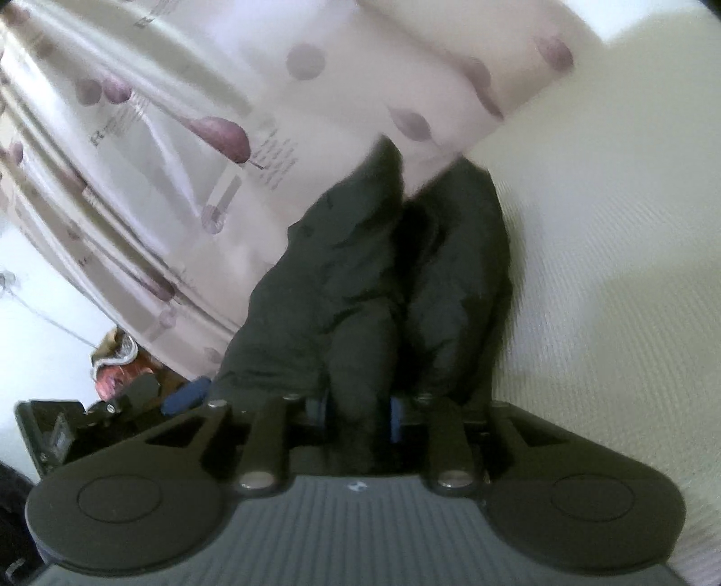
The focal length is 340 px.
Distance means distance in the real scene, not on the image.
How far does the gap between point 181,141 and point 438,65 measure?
596mm

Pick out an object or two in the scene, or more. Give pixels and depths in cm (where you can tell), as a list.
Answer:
- garment (361, 280)
- curtain (180, 158): 68.7 cm

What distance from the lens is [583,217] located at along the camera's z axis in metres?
0.188

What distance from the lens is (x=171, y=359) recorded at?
1114mm

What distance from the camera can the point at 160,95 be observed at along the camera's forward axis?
510 millimetres

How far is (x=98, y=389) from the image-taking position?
1.019 metres

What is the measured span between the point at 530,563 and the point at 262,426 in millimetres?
63

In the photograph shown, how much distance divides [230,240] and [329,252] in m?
0.734

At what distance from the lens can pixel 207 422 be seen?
0.073 meters

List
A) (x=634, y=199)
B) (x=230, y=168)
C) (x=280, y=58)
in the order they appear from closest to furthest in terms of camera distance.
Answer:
(x=634, y=199) → (x=280, y=58) → (x=230, y=168)

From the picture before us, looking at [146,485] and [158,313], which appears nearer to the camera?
[146,485]

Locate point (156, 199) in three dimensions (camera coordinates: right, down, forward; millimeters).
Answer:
(-553, -287, 748)

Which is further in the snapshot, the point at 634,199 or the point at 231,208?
the point at 231,208

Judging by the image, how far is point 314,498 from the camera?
52 mm

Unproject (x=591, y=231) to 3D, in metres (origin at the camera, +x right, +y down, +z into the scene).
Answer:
(0.147, -0.048, 0.174)

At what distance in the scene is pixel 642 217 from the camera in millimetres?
139

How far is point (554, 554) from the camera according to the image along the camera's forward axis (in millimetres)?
35

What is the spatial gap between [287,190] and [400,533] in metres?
0.671
